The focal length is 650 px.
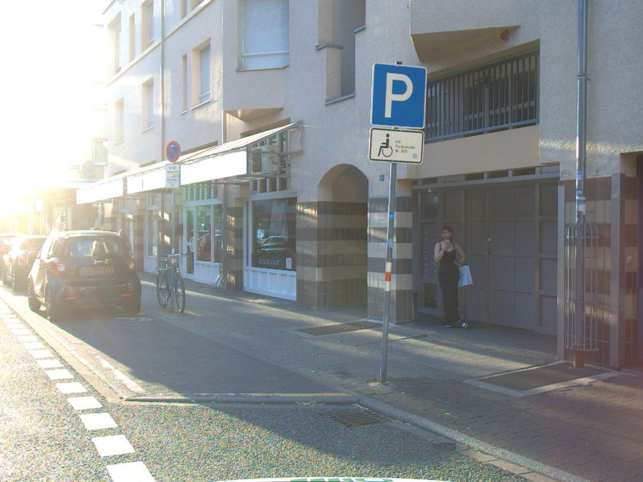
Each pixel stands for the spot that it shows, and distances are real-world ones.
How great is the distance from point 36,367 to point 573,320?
6.40 metres

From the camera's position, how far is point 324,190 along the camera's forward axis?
42.0 feet

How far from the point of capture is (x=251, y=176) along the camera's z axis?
1320cm

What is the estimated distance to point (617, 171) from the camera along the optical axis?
731 centimetres

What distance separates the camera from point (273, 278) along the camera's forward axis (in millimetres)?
15108

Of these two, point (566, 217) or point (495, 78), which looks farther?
point (495, 78)

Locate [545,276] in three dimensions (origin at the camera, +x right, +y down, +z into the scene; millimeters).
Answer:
(3401, 519, 9915)

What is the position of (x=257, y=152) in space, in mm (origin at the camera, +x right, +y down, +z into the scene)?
(-1398, -1855, 14118)

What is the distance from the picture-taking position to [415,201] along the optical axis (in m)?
12.4

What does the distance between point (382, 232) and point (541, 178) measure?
2659mm

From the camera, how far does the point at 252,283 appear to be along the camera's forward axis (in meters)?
16.0

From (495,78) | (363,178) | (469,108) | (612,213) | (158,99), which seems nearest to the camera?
(612,213)

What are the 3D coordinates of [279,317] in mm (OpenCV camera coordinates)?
(-769, 1327, 11862)

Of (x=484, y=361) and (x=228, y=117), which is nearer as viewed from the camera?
(x=484, y=361)

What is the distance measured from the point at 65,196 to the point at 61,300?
26.9m

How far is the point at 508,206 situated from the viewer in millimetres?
10555

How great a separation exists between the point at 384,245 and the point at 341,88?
3.62 metres

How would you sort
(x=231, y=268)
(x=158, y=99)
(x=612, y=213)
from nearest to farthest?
(x=612, y=213) → (x=231, y=268) → (x=158, y=99)

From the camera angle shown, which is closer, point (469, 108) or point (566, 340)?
point (566, 340)

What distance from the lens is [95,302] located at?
38.1 ft

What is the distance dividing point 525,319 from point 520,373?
10.4 feet

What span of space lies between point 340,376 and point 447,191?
17.8 ft

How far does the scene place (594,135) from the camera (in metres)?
7.54
